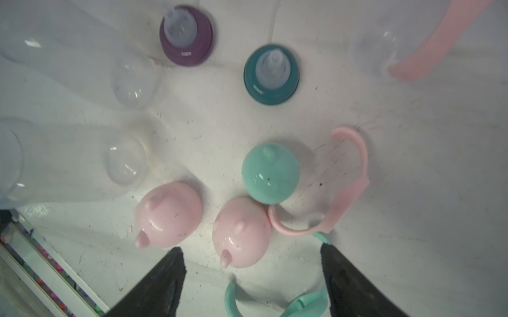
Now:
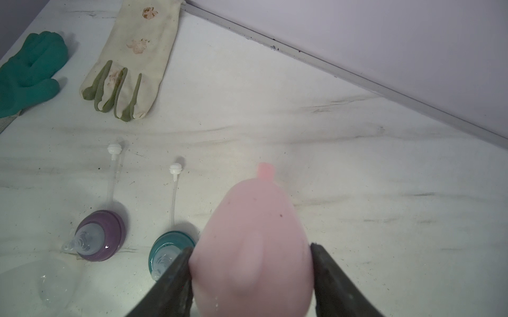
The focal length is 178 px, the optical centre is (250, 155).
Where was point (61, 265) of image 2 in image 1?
[138, 66]
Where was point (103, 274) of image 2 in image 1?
[184, 83]
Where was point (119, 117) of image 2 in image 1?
out of view
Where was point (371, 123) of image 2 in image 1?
out of view
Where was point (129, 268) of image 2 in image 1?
[215, 83]
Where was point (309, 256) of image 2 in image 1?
moved
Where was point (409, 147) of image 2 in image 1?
out of view
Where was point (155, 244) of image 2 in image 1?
[255, 52]
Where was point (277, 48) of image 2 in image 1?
out of view
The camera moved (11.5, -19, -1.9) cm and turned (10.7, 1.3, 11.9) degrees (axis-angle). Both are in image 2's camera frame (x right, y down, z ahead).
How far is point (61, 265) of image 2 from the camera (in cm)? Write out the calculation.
In image 1: (138, 66)
Lens distortion: small, but non-square pixels can throw off triangulation
Depth by eye ~ 27.1 cm
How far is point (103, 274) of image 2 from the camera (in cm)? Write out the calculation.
In image 1: (184, 83)
Lens distortion: small, but non-square pixels can throw off triangulation
Depth by eye ~ 26.5 cm
